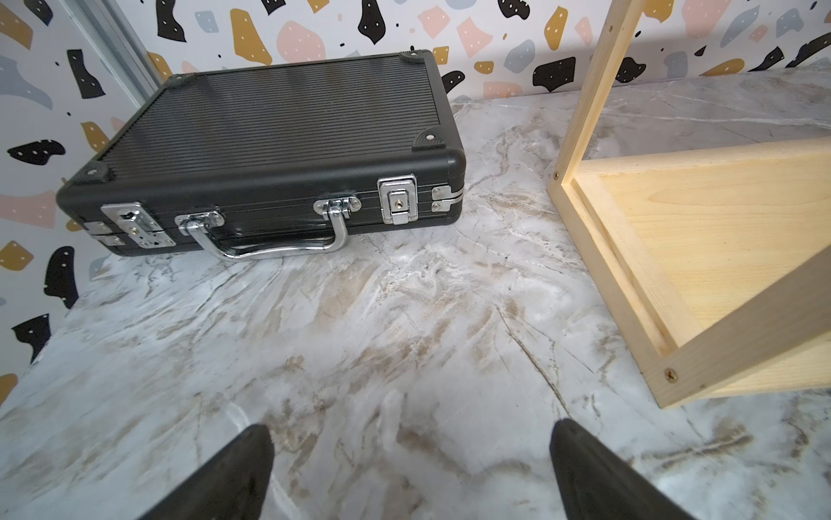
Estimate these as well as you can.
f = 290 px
Where is the black hard case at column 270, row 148 vertically relative to where my hand is pointing, in the wrist camera image? Answer: Up: 6.5 cm.
How far ahead, along the approach direction, is the black hard case from the gripper fingers? Answer: 17.8 cm.
Where is the black hard case left-right relative to the gripper fingers, and how far? Answer: Left: 10.8 cm.
